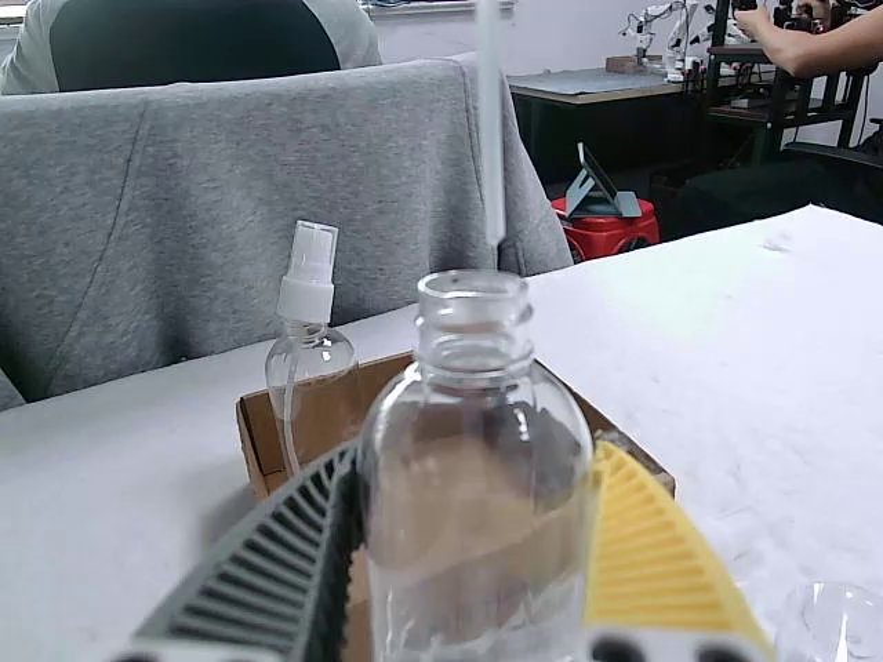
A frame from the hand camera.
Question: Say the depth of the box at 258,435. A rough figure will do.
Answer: It's about 0.35 metres away.

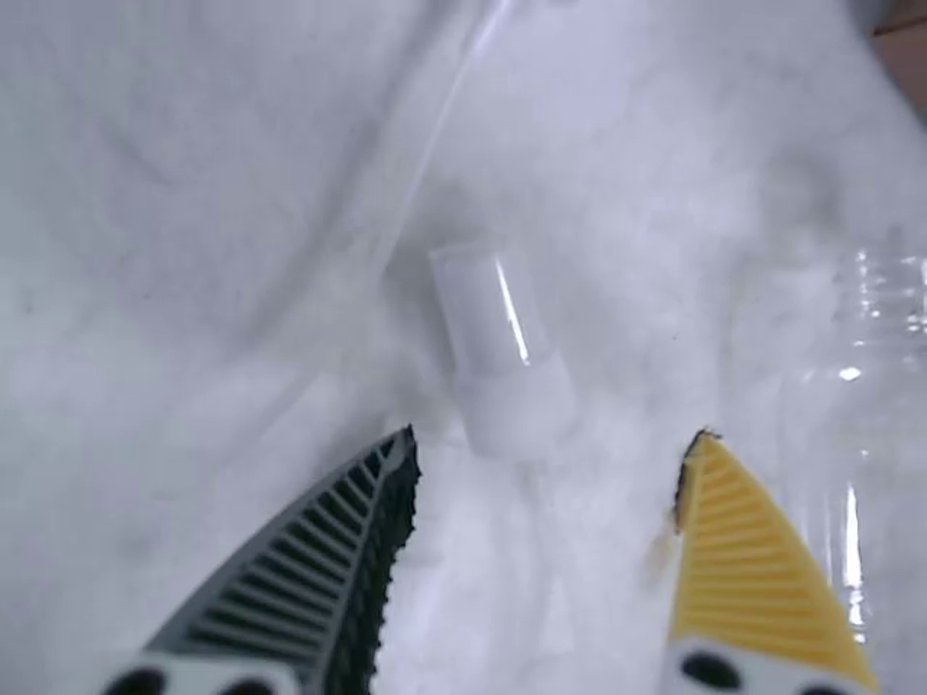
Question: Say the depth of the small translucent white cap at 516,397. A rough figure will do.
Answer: It's about 0.14 metres away.

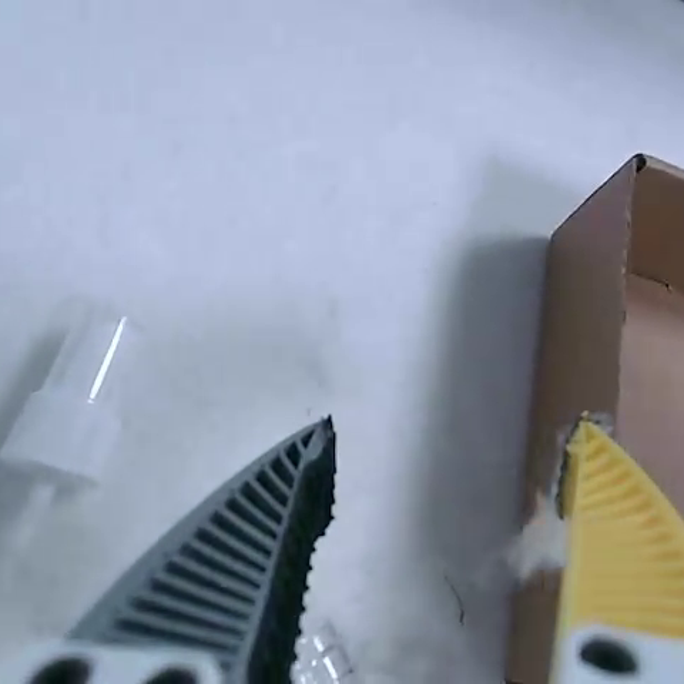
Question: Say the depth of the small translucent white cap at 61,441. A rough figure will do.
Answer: It's about 0.16 metres away.

